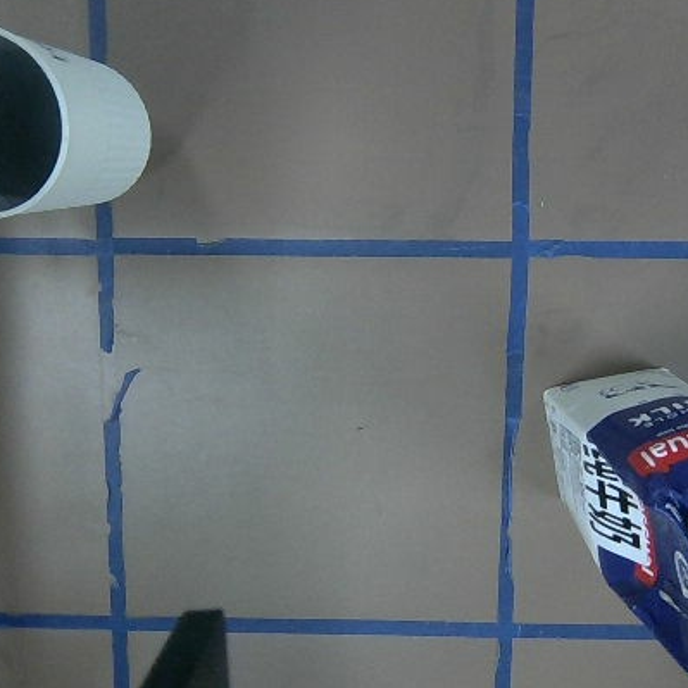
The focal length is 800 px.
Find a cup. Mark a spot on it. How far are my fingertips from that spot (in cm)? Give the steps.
Where the fingertips would meet: pixel (464, 621), depth ≈ 16.0 cm
Cup: pixel (31, 130), depth ≈ 43.7 cm
Forward = object depth - fingertip depth = 43.7 - 16.0 = 27.7 cm
Right of the fingertips ≈ -21.6 cm
Down from the fingertips ≈ -16.8 cm
Distance = √(forward² + right² + down²) = √(27.7² + (-21.6)² + (-16.8)²) = 38.9 cm
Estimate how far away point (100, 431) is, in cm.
48.5
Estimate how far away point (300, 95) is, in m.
0.453
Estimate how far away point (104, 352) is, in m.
0.477
